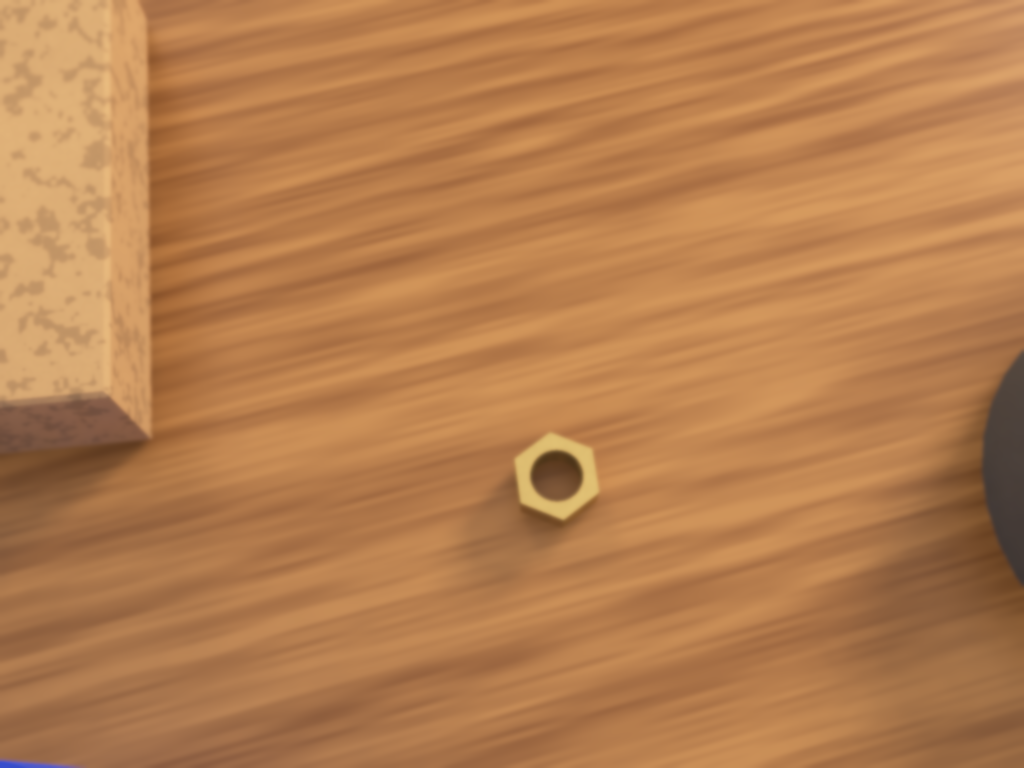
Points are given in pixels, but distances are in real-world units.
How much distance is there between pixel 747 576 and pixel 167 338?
0.107m

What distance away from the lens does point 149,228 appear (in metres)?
0.223

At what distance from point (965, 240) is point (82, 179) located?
153 mm

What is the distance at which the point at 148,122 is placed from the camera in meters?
0.230

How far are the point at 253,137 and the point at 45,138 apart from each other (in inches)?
1.57

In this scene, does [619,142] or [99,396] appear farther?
[619,142]

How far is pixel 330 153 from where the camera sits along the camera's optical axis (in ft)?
0.748

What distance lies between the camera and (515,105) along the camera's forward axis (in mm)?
231

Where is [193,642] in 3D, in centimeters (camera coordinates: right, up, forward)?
(-5.1, -4.2, 19.9)

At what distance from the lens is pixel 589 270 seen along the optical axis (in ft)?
0.724

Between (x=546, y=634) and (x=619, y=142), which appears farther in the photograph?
(x=619, y=142)

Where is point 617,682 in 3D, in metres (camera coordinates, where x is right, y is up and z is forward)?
(0.017, -0.048, 0.197)

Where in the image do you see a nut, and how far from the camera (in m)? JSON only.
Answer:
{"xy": [565, 454], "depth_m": 0.204}

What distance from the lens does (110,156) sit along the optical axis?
20.1cm

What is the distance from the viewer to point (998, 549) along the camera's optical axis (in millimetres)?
205

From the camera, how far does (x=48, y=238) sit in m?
0.195

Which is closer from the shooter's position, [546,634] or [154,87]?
[546,634]

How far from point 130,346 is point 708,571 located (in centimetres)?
10.1
